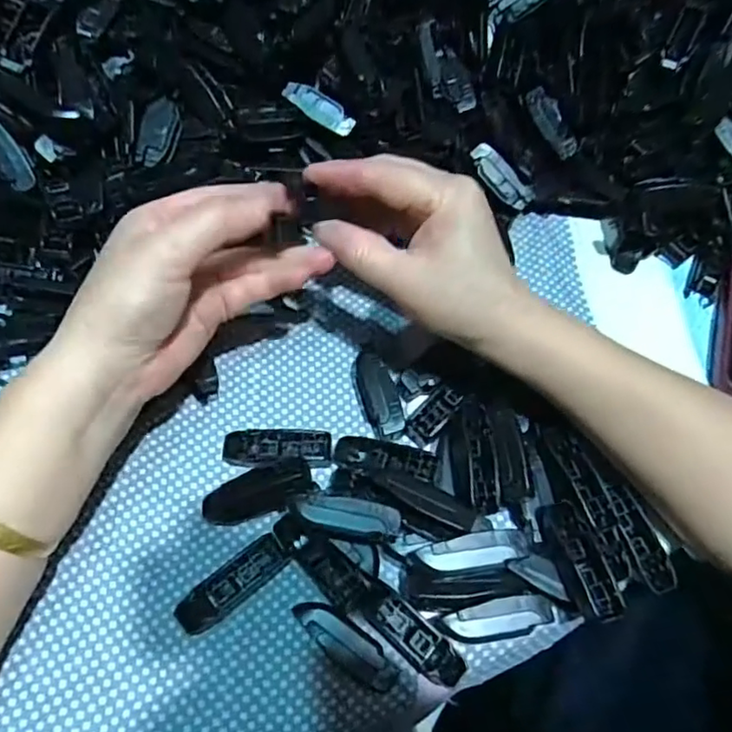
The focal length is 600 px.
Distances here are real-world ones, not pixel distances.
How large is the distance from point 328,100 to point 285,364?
0.549ft

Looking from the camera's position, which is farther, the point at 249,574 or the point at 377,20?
the point at 377,20

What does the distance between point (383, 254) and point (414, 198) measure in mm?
29

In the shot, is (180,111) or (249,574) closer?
(249,574)

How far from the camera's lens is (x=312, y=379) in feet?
1.130

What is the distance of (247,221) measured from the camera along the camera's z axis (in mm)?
250

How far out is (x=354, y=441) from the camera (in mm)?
321

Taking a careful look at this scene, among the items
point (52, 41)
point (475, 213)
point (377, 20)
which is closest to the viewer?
point (475, 213)

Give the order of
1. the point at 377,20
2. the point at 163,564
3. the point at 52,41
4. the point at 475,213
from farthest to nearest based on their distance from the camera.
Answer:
the point at 377,20 → the point at 52,41 → the point at 163,564 → the point at 475,213

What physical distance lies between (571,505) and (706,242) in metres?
0.213

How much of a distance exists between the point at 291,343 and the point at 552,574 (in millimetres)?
188

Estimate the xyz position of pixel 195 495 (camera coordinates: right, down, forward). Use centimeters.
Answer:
(-8.9, 6.8, 31.1)

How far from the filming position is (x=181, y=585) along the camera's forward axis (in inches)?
11.43

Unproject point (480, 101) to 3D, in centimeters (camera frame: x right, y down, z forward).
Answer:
(7.5, -17.2, 38.9)

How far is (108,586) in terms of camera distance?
0.288m

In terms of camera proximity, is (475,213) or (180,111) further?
(180,111)

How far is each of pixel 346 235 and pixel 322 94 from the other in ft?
0.457

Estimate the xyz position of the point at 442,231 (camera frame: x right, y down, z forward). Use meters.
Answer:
(0.034, -0.060, 0.267)

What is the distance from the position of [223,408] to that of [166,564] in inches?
3.37

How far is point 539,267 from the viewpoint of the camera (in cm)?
39.1

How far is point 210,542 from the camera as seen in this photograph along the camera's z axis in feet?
0.989

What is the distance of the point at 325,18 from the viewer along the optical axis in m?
0.359

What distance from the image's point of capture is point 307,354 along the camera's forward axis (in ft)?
1.154
